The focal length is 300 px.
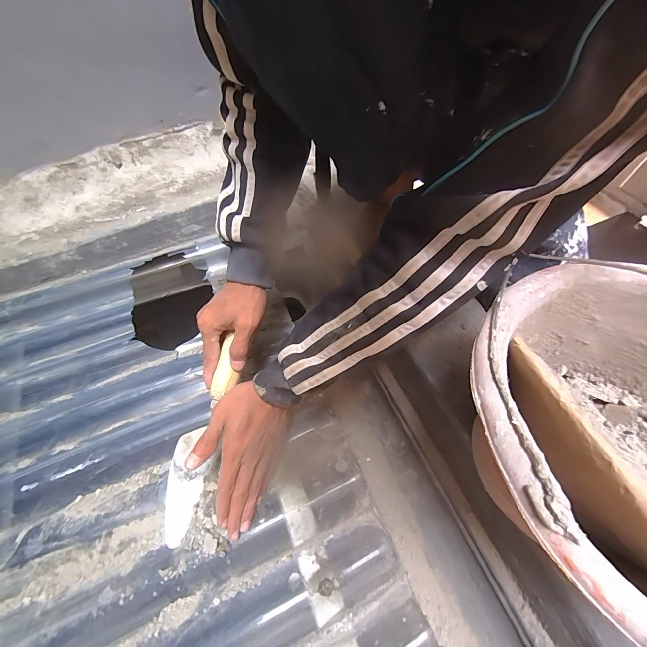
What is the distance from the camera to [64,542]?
1.086 feet

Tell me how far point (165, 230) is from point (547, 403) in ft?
1.927

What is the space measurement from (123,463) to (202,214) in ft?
1.342

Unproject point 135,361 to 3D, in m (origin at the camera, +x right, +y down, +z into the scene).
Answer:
(-0.283, 0.057, 0.455)

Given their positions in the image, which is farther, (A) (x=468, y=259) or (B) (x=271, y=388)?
(B) (x=271, y=388)

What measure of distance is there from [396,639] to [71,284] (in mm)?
653

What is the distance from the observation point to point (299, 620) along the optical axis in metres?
0.302

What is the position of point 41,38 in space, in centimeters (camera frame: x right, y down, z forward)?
(-37.4, -37.8, 40.1)

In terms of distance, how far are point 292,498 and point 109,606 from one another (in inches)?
7.72

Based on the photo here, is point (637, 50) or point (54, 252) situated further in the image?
point (54, 252)

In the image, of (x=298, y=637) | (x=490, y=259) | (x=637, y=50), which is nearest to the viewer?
(x=637, y=50)

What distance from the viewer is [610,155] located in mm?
168

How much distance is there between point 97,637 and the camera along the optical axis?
0.291 meters

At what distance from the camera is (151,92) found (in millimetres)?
499

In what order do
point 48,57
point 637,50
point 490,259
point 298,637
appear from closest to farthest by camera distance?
point 637,50 < point 490,259 < point 298,637 < point 48,57

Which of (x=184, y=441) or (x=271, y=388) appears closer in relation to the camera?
(x=271, y=388)

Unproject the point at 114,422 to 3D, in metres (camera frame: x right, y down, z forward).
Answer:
(-0.280, 0.133, 0.406)

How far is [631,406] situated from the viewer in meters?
0.282

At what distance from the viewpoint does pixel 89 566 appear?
326 millimetres

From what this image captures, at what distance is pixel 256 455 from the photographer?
1.096 ft

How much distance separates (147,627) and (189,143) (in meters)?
0.673

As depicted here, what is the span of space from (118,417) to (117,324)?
156 mm

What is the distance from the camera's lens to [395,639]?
0.289 m
